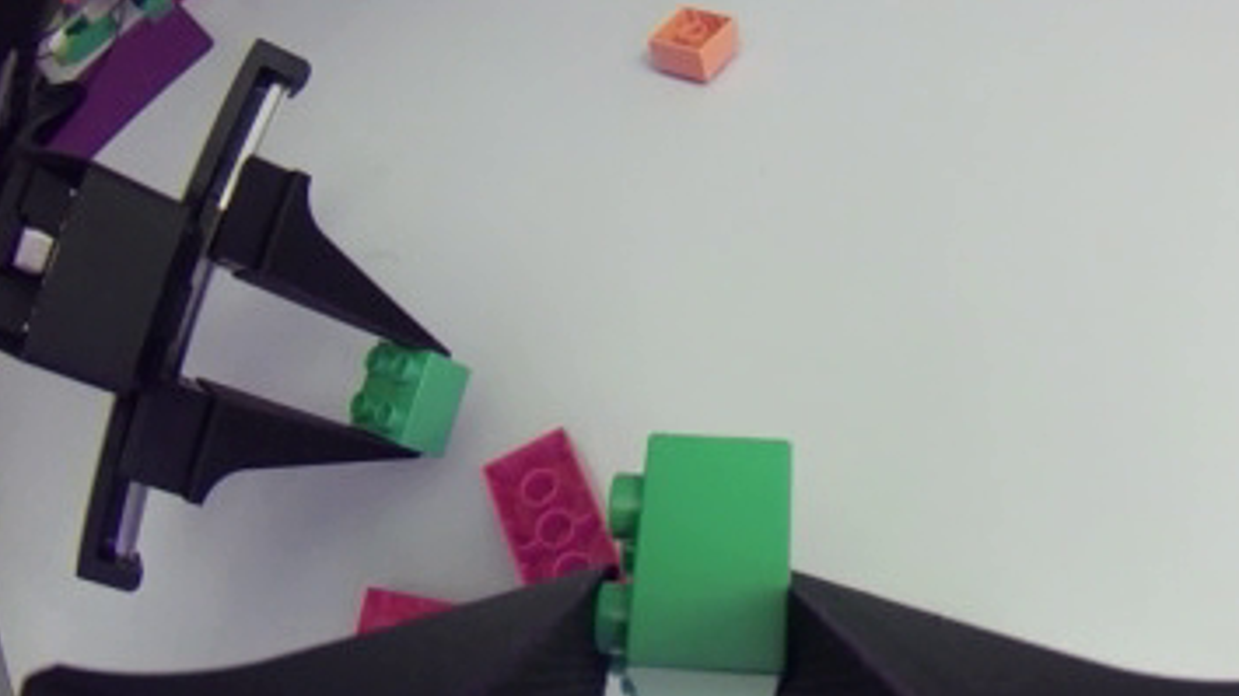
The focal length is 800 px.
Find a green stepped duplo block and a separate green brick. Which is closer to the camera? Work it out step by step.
Green stepped duplo block: pixel (698, 515), depth ≈ 11.3 cm
Separate green brick: pixel (418, 379), depth ≈ 24.2 cm
Compare the depths: 11.3 < 24.2
Closer: green stepped duplo block
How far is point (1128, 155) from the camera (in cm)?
30.4
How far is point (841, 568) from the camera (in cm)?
24.4
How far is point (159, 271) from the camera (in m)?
0.16
